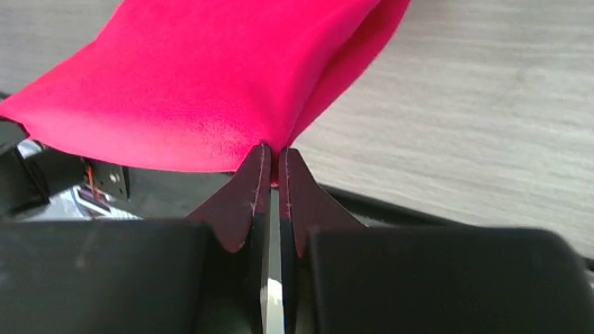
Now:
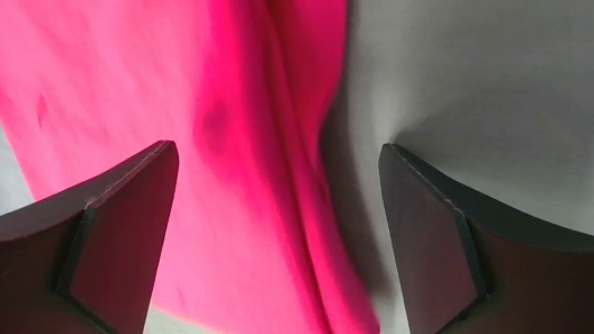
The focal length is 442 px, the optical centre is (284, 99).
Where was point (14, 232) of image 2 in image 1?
on the gripper
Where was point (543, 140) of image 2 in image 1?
out of view
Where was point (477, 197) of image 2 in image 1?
on the gripper
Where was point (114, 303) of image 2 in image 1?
on the gripper
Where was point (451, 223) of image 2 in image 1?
on the gripper
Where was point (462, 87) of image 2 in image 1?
out of view
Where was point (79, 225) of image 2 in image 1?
on the gripper
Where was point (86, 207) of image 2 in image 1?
on the gripper
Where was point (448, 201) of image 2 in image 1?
on the gripper
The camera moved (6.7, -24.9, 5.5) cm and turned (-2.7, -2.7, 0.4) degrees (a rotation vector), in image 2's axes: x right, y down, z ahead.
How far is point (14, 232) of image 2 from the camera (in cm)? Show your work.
Same point in image 1: it moves with the camera, so can't triangulate
Depth by eye ≈ 6.9 cm
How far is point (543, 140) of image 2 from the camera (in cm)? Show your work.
Same point in image 1: out of view, so can't triangulate
Depth by eye ≈ 12.0 cm
